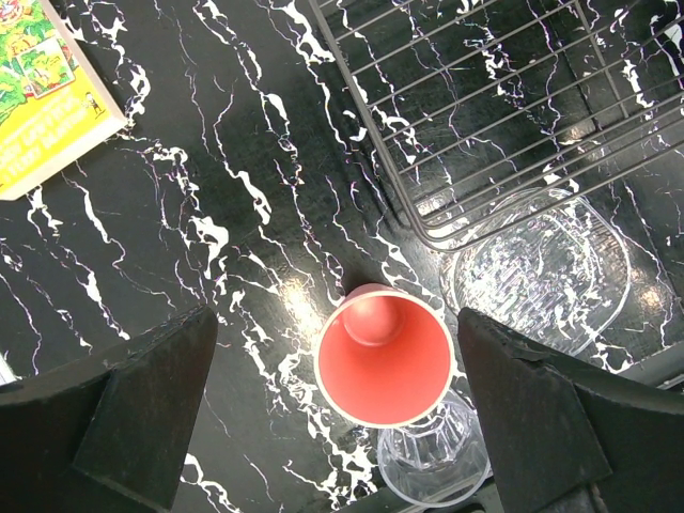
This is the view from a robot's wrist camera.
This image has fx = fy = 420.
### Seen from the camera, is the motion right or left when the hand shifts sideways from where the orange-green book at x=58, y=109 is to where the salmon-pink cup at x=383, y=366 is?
Right.

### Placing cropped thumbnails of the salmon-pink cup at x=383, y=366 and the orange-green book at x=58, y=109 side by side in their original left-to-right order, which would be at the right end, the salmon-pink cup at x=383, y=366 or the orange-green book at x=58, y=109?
The salmon-pink cup.

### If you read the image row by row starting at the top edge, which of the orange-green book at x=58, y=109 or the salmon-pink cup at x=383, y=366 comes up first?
The orange-green book.

